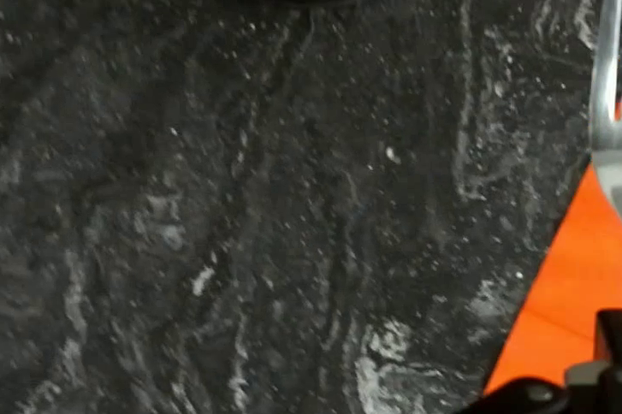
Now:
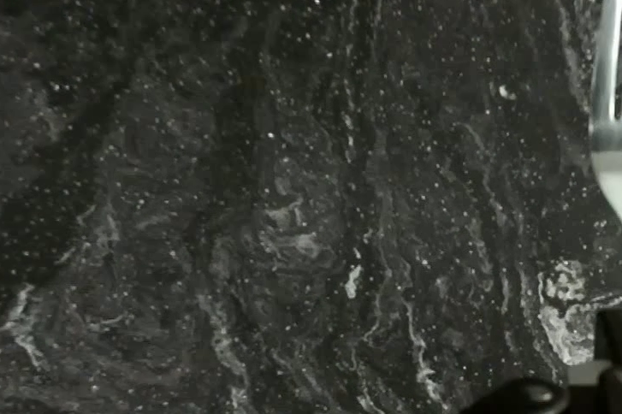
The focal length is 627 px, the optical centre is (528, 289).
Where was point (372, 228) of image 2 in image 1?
[234, 239]
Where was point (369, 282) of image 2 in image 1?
[215, 285]
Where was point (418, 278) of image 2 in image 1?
[260, 296]
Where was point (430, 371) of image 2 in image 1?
[243, 381]
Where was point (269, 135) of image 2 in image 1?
[172, 131]
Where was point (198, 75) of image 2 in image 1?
[130, 62]
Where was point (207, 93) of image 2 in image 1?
[131, 79]
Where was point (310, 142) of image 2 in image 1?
[205, 147]
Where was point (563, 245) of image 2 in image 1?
[399, 307]
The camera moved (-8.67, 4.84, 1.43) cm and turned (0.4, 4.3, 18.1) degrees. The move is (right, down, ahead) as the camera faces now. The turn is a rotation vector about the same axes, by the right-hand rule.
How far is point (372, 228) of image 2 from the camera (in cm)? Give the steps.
Match in image 1: (234, 239)
Lens distortion: small
Without the rotation = (234, 239) rotated by (-0.4, -4.3, -18.1) degrees = (175, 347)
Parallax in x = 175 − 372 = -197 px
Pixels from centre = 175 − 528 = -353 px
Depth = (focal length × move right − pixels from centre × move ahead) ÷ parallax = (627 × (-8.67) − (-353) × 1.43) ÷ (-197) = (-5436.09 − (-504.79)) ÷ (-197) = -4931.3 ÷ (-197) = 25.0 cm
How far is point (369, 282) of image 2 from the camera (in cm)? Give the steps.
Match in image 1: (215, 285)
Lens distortion: small
Without the rotation = (215, 285) rotated by (-0.4, -4.3, -18.1) degrees = (170, 398)
Parallax in x = 170 − 369 = -199 px
Pixels from centre = 170 − 528 = -358 px
Depth = (focal length × move right − pixels from centre × move ahead) ÷ parallax = (627 × (-8.67) − (-358) × 1.43) ÷ (-199) = (-5436.09 − (-511.94)) ÷ (-199) = -4924.15 ÷ (-199) = 24.7 cm
